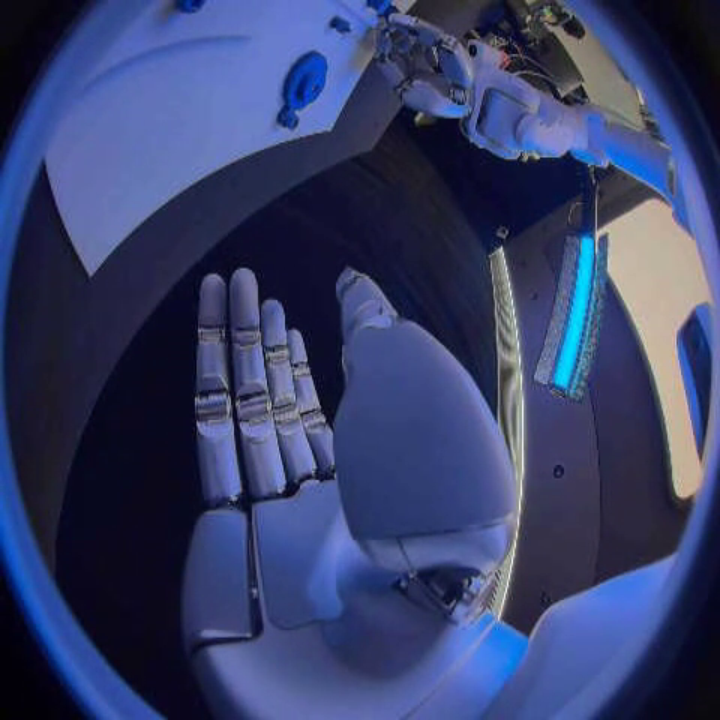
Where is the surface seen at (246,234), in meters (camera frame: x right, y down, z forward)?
(-0.179, -0.167, 0.284)

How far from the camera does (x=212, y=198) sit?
174mm

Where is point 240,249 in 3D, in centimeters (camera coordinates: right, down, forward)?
(-18.2, -14.2, 27.6)

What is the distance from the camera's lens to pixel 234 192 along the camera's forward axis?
205 millimetres

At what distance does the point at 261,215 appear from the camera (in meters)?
0.305

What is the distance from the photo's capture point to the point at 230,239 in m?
0.265

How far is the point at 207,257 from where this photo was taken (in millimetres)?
240

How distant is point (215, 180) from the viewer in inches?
6.19

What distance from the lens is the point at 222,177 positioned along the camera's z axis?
0.540 ft

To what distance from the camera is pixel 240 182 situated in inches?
7.87

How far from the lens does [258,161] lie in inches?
7.86
